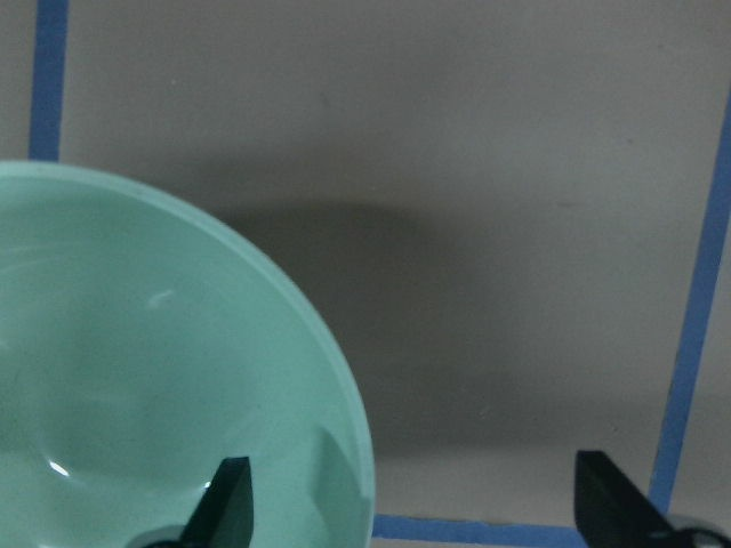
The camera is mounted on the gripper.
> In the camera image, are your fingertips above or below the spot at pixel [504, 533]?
above
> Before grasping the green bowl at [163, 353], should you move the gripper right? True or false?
false
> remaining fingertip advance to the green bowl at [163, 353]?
about 0.7 in
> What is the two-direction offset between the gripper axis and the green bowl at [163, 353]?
left by 3.2 in and up by 1.2 in
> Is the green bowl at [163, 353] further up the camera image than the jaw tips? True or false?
true
